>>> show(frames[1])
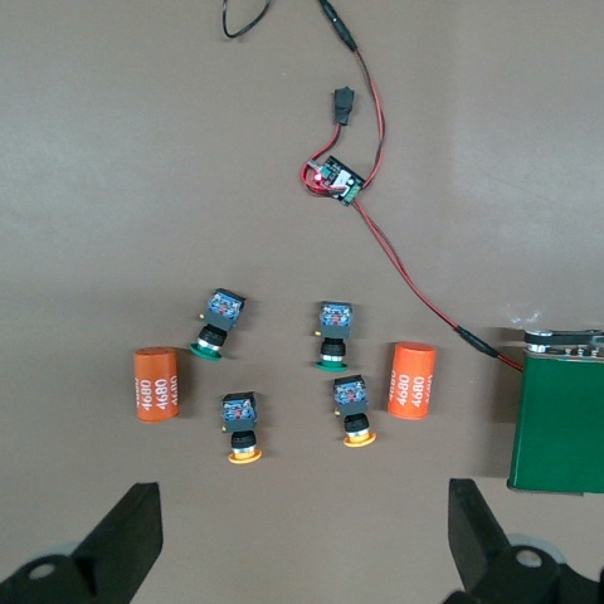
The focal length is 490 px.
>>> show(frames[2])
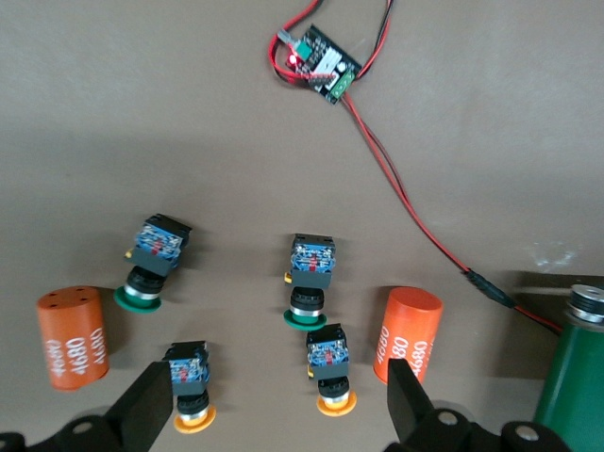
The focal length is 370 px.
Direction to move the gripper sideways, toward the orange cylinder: left.
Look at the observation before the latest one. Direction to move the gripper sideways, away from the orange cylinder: left.
